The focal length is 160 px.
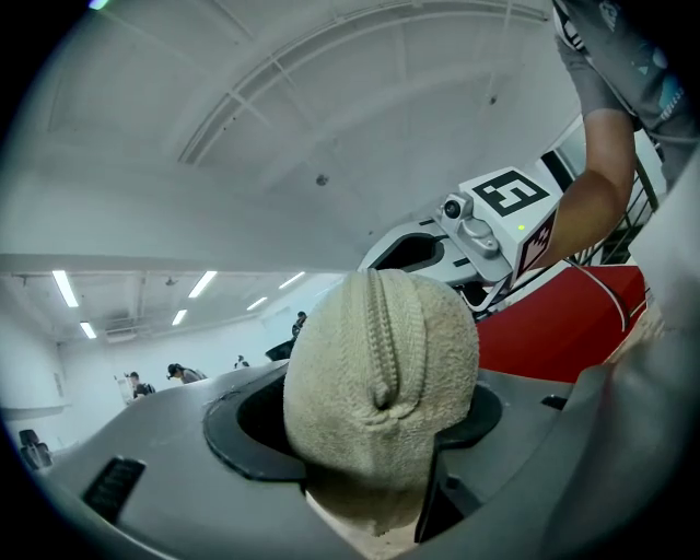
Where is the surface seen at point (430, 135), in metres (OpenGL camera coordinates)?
(1.643, 3.180, -2.796)

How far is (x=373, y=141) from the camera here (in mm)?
2574

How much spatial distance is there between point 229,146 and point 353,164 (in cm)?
225.4

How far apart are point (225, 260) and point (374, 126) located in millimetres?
3081

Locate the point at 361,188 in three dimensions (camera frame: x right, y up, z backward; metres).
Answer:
(0.128, 2.154, -3.682)

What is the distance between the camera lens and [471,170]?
4.361 m

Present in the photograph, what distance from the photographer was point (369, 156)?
2906mm

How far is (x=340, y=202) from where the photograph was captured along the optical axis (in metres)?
3.793

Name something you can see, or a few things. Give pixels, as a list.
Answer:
- ball (377, 394)

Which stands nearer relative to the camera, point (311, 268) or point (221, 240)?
point (221, 240)

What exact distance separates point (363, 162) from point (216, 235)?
2.976 metres

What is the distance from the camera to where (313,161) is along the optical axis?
2.424 metres

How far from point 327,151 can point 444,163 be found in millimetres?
3497

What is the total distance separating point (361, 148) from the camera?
262.0 centimetres

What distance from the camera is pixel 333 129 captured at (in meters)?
2.011

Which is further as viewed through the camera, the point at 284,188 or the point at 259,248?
the point at 284,188

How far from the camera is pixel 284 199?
9.456ft
